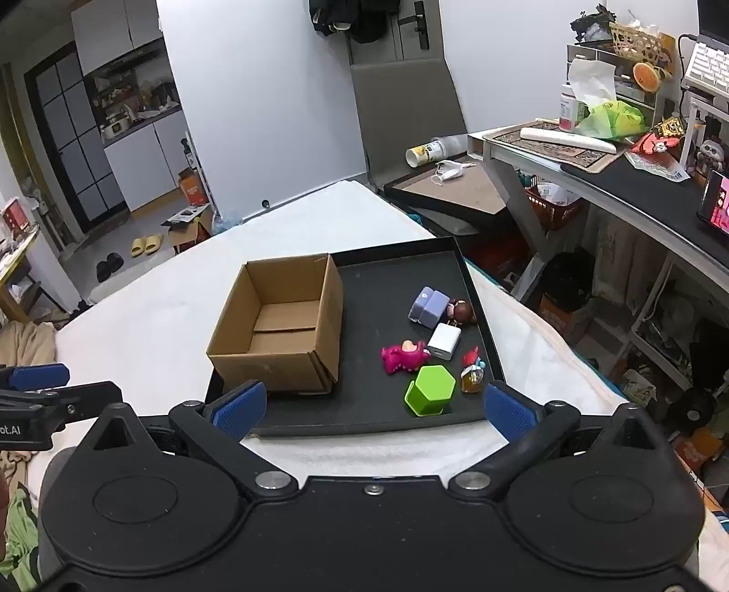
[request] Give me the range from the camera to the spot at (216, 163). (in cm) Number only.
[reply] 148.6
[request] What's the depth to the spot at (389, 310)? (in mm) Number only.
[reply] 540
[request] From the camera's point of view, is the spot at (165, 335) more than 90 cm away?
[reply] no
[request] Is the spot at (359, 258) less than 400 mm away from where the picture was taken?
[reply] no
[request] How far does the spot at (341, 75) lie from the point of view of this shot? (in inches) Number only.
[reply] 59.5
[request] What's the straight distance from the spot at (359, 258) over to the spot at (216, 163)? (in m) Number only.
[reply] 1.318
